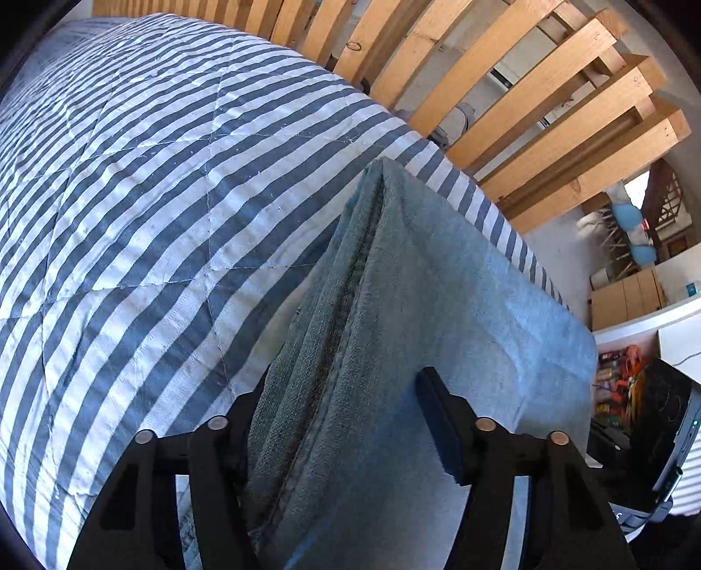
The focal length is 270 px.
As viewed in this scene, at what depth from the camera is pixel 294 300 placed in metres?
0.141

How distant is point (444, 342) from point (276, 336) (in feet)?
0.285

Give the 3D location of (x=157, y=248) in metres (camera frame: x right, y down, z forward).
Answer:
(-0.103, -0.027, 0.119)

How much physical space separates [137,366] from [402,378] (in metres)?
0.127

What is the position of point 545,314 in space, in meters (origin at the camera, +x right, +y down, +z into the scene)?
(0.164, 0.013, 0.185)

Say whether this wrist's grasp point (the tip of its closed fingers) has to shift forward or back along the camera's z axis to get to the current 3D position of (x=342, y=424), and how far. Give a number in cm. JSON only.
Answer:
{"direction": "back", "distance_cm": 4.3}

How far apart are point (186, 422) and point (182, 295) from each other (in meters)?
0.063

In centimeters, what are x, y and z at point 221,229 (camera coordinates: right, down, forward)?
(-7.0, -3.8, 13.6)

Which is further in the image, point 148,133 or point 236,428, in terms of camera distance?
point 148,133

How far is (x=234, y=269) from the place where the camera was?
0.440 feet

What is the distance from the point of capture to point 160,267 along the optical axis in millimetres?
118

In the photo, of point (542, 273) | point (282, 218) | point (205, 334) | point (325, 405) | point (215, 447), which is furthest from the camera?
point (542, 273)

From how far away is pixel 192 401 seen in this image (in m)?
0.108

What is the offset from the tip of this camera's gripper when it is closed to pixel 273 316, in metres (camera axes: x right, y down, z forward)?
(-0.038, -0.026, 0.005)

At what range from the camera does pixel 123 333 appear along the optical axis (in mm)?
101

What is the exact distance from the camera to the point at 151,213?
0.121 m

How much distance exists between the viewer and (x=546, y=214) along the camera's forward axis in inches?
9.40

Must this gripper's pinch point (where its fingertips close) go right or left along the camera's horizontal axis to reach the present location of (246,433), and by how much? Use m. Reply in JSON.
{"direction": "left", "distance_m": 0.031}

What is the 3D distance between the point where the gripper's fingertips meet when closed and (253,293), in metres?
0.061

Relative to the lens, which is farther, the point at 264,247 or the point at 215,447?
the point at 264,247

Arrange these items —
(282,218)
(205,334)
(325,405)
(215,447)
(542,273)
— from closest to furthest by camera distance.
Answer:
(215,447), (325,405), (205,334), (282,218), (542,273)

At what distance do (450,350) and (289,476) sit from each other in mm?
104

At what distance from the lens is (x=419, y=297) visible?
0.430 feet

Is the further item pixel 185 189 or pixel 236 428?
pixel 185 189

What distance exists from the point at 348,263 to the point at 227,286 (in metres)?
0.065

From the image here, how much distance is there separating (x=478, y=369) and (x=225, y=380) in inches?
5.62

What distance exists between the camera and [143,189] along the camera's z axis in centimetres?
12.1
